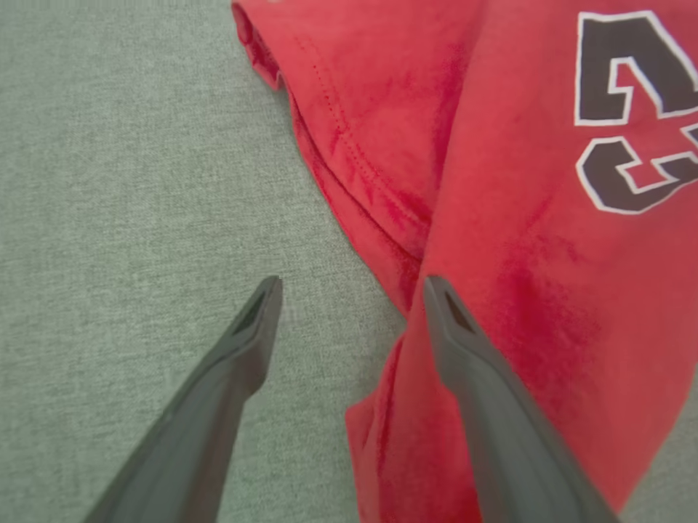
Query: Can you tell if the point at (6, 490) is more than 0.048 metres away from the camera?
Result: Yes.
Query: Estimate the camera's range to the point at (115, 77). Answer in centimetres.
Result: Estimated at 15.7 centimetres.
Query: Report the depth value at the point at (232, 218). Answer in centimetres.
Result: Somewhere near 13.8 centimetres.
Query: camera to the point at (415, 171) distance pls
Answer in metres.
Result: Depth: 0.142 metres.
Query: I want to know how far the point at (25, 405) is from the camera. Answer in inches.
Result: About 4.4 inches.
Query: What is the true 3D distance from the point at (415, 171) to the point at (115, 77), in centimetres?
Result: They're about 14.1 centimetres apart.
